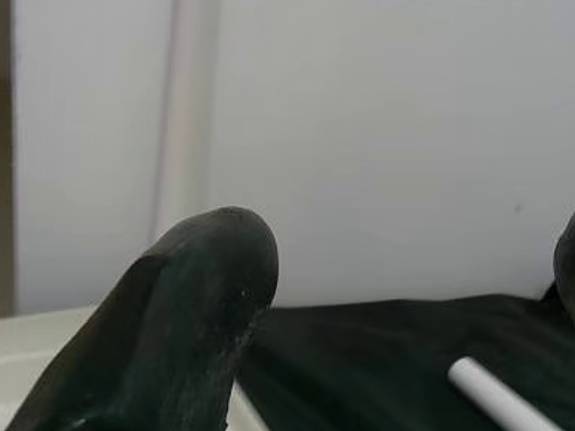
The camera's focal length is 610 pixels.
As seen in the photo, which lies farther from the camera: the point at column 178, row 307 or the point at column 92, row 243?

The point at column 92, row 243

Along the viewing direction, how far away is the point at column 474, row 359? Use cm. Roughly is fine. Spell it out.

Sixty-one centimetres

Measure how far the point at column 474, row 359 and the point at column 177, row 39 are from each other. Use cm. Roughly is fine. Spell it out.

Forty-two centimetres

The point at column 193, row 304: less than 3 centimetres from camera? Write 1 for yes and 0 for no.

0

From the camera, how far is the point at column 33, row 181? Use cm. Roughly is fine. Spell it out.

Forty-eight centimetres

How far apart are the point at column 180, row 138 and the point at column 178, row 307 in real space, point to point? Use cm. Roughly is fine. Spell it out.

Forty-three centimetres

Please give distance of the point at column 92, row 243 from the point at column 193, row 304. Use cm. Roughly is fine. Spell it out.

Forty-six centimetres

